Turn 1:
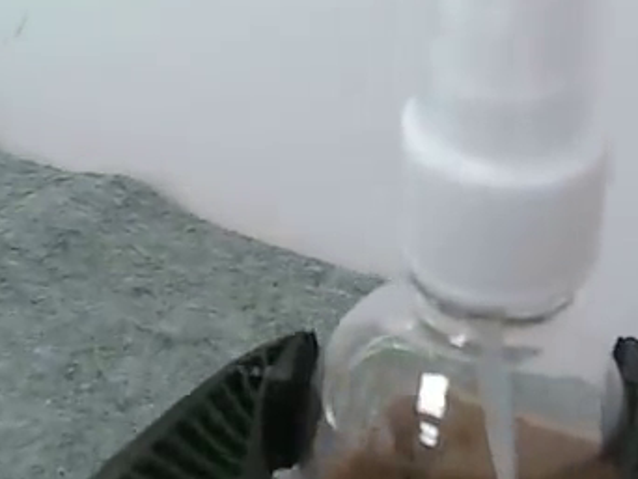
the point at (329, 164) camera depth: 30.5 centimeters.
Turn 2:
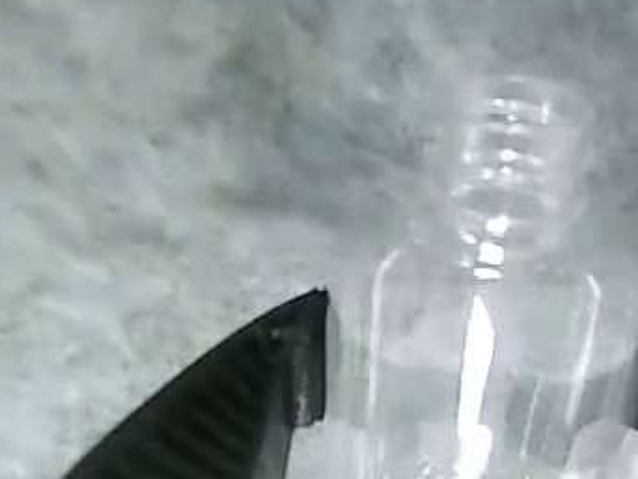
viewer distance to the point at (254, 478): 10.0 centimeters.
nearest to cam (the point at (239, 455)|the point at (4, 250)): The point at (239, 455).
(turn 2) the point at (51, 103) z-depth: 13.1 centimeters.
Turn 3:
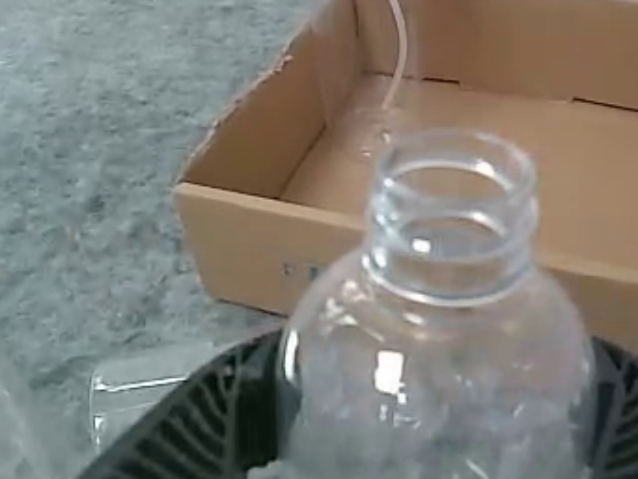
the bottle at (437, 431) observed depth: 11.2 centimeters.
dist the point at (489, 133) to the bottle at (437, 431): 26.7 centimeters.
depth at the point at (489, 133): 36.2 centimeters.
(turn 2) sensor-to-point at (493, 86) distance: 12.5 centimeters.
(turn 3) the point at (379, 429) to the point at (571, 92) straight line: 28.9 centimeters.
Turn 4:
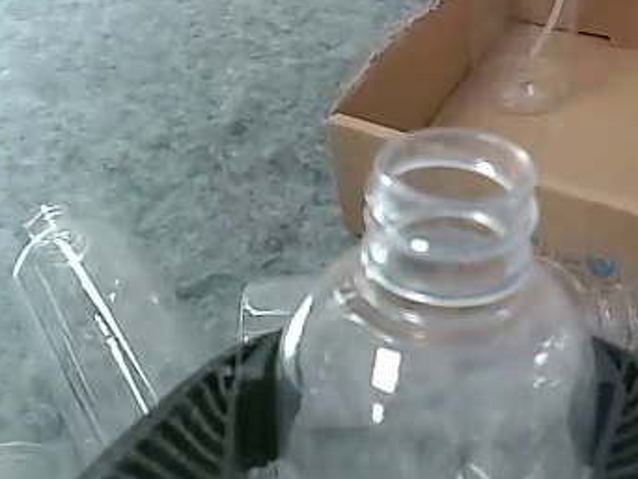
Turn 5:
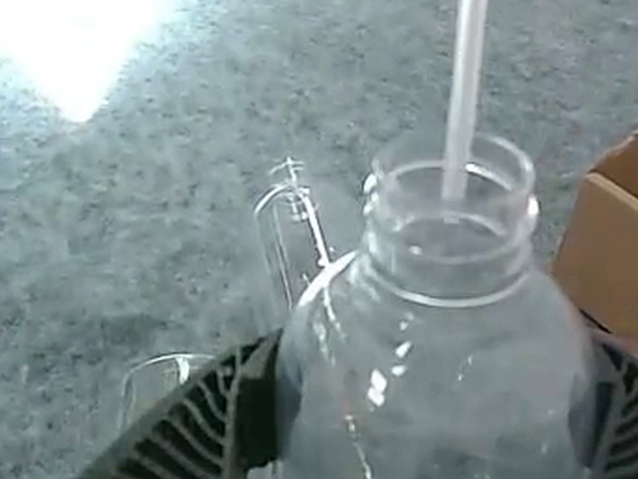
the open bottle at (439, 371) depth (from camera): 10.8 centimeters.
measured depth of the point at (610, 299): 27.6 centimeters.
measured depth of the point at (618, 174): 28.9 centimeters.
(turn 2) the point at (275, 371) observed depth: 11.7 centimeters.
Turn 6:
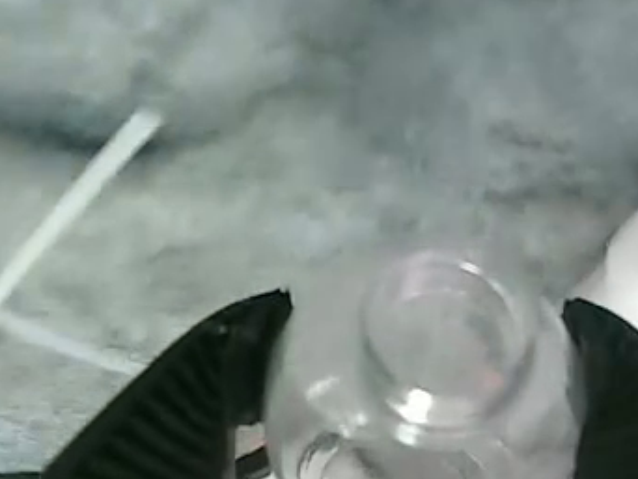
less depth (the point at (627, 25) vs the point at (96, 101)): The point at (627, 25).
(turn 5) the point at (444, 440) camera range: 10.8 centimeters.
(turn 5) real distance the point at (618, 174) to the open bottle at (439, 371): 20.7 centimeters.
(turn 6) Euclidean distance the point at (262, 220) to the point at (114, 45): 4.7 centimeters.
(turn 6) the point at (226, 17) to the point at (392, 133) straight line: 3.3 centimeters.
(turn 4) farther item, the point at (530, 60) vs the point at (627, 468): The point at (530, 60).
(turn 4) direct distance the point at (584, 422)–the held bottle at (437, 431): 2.0 centimeters.
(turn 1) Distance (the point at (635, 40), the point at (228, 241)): 16.7 centimeters.
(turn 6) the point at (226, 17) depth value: 11.5 centimeters.
